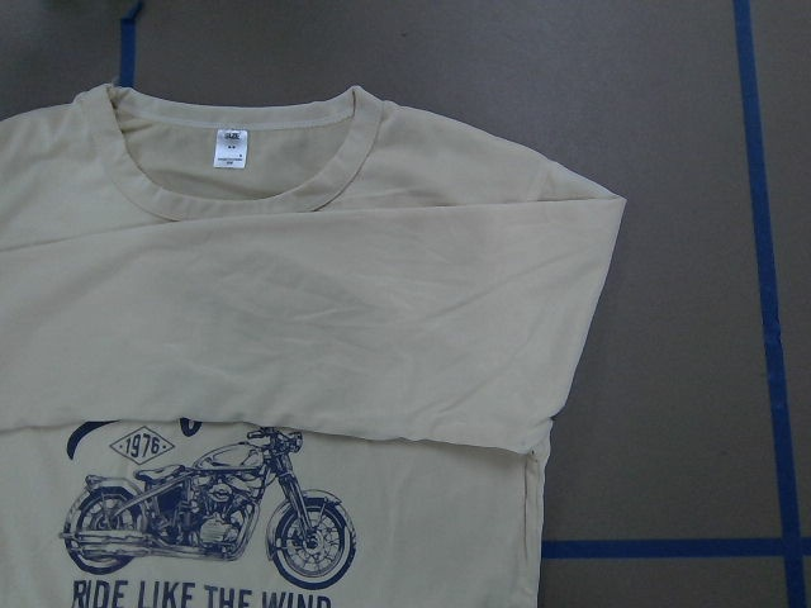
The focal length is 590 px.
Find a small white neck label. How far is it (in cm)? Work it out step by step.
Pixel: (232, 142)
Edge pixels: (229, 167), (233, 129)
Span in pixels = √((233 − 229)² + (167 − 129)²) = 38 px
Actual span ≈ 2.5 cm
Depth = focal length × actual span / span in pixels = 590 × 2.5 / 38 = 38.8 cm
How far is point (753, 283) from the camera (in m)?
0.35
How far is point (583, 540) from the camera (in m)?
0.33
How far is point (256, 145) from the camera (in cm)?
37.9
